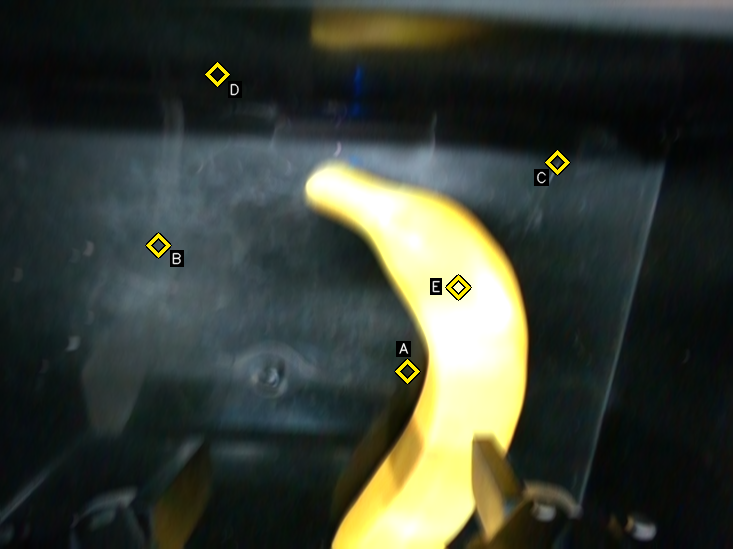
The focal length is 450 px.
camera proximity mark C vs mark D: Mark D.
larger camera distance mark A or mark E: Mark A.
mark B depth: 17.5 cm.
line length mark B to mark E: 11.8 cm.
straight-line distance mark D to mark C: 12.4 cm.
